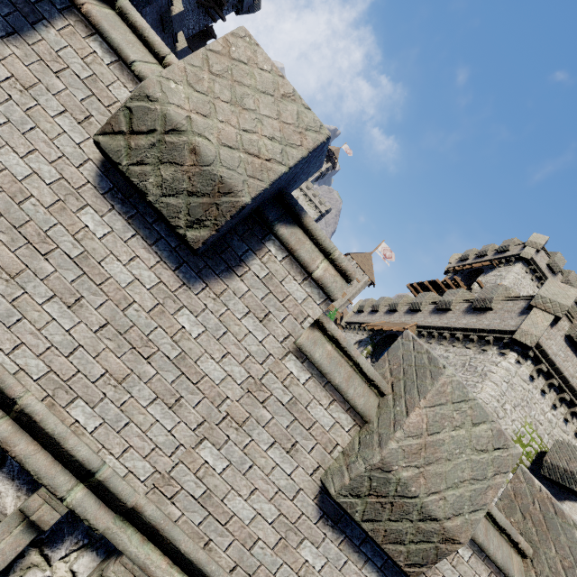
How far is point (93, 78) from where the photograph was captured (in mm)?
2875

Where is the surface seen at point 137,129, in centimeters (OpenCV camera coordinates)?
(-134, -141, 255)

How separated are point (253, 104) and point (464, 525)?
15.3 feet

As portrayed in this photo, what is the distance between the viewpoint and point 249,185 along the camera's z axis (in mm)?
2643

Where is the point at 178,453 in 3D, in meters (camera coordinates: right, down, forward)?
(-1.06, 1.59, 2.78)

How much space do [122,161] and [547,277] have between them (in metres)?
38.1

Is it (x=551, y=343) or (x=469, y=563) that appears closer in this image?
(x=469, y=563)

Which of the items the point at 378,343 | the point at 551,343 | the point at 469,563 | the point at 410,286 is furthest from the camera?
the point at 410,286

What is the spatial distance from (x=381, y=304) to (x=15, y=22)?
28743mm

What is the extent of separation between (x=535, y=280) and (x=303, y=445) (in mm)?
36117

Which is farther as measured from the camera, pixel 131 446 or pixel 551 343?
pixel 551 343

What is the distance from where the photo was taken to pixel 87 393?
2629 mm

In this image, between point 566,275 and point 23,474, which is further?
point 566,275

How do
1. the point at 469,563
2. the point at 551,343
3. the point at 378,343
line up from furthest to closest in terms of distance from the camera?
the point at 378,343
the point at 551,343
the point at 469,563

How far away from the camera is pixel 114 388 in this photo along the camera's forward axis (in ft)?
8.82

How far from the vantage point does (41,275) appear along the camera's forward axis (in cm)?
262

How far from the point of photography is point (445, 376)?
3057mm

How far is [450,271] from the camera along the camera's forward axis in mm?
37562

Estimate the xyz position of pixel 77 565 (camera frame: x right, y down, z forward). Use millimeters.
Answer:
(-2142, 2821, 2936)

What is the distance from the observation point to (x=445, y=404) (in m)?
3.01

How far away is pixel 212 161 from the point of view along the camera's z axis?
2584 millimetres

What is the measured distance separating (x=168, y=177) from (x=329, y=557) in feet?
13.8

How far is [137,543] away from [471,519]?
10.9 ft
